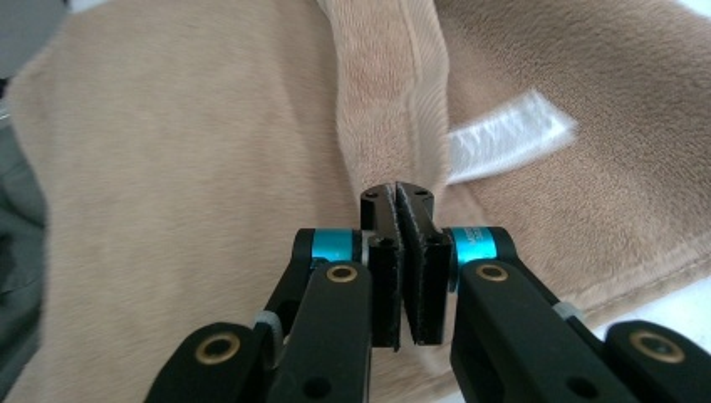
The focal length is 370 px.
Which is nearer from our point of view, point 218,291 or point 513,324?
point 513,324

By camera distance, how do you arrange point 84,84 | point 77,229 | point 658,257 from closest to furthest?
point 658,257 → point 77,229 → point 84,84

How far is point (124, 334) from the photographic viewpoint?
0.540 feet

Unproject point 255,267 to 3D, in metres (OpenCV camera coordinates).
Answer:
(-0.047, 0.031, 0.172)

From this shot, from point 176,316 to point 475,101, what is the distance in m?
0.18

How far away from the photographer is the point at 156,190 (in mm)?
202

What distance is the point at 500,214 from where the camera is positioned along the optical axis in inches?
6.54

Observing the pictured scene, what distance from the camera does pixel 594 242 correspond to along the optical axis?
0.15m

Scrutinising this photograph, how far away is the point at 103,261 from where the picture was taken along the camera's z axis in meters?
0.18

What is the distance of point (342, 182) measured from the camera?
0.19 m

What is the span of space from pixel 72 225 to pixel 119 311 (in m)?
0.06

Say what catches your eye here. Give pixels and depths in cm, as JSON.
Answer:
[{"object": "white label", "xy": [507, 133], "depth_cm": 18.0}]

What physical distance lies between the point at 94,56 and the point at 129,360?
0.23m

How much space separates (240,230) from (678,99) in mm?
211

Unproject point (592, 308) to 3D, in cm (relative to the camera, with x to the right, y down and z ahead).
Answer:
(8.8, 3.9, 13.3)

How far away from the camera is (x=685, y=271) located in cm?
14.2

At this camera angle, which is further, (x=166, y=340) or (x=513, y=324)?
(x=166, y=340)

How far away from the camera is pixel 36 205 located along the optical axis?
0.32 meters
